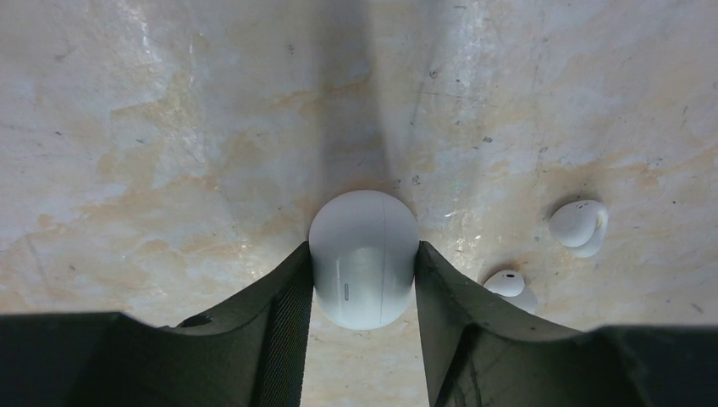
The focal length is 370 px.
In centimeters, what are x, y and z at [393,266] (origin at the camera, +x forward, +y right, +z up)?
(13.0, 1.0, -2.2)

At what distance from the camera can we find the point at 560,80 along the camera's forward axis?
4.51 inches

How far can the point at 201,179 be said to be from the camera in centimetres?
12.6

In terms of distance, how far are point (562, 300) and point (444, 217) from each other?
97mm

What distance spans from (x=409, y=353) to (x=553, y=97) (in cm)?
15.9

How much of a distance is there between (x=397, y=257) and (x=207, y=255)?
79 millimetres

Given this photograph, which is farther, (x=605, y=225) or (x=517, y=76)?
(x=605, y=225)

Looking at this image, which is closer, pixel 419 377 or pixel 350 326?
pixel 350 326

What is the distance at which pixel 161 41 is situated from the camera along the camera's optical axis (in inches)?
3.86

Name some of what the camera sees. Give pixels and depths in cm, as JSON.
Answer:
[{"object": "counter", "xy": [169, 127], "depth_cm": 11.3}]

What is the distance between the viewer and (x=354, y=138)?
121mm

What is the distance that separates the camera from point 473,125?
122mm

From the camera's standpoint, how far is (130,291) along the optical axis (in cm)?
16.0

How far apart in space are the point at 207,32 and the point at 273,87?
0.86 inches

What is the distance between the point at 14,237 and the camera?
0.136 metres

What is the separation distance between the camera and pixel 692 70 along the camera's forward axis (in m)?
0.116

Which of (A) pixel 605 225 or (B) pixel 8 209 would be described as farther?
(A) pixel 605 225

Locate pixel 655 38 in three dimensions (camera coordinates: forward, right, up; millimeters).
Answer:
(108, 87, 49)
